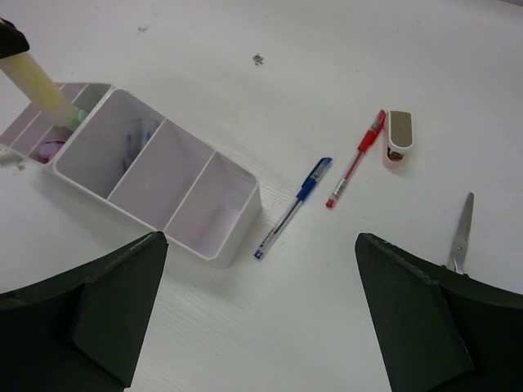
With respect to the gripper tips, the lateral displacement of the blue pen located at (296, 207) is 0.042 meters to the right.
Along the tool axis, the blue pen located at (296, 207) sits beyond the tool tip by 0.153 meters.
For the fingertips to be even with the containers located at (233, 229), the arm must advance 0.090 meters.
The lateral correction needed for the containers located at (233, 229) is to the left.
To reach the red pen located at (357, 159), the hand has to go right.
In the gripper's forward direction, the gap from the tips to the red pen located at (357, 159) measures 0.206 meters.
